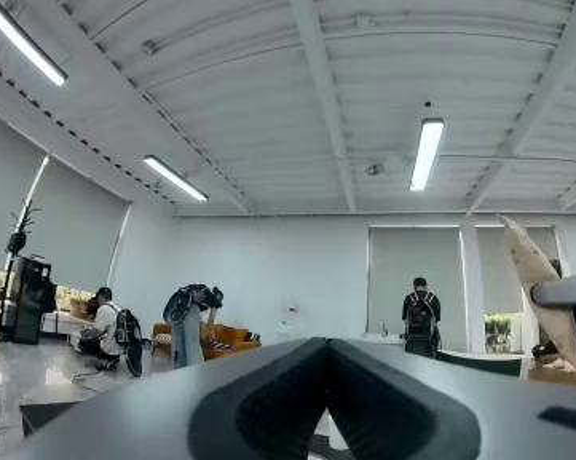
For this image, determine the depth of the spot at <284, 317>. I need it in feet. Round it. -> 11
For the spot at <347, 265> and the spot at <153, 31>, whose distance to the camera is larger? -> spot at <347, 265>
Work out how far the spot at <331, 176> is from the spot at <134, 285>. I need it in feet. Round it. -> 13
